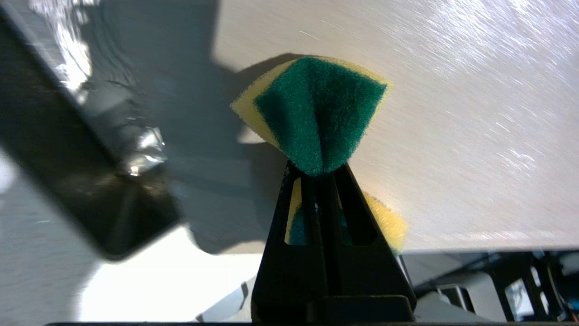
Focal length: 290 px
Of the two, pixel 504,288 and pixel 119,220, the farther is pixel 504,288.
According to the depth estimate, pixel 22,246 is 24.4 centimeters from the camera.
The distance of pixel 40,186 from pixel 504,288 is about 61.5 centimeters.
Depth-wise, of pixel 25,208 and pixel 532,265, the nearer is pixel 25,208.
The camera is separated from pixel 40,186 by 25.1 centimeters.
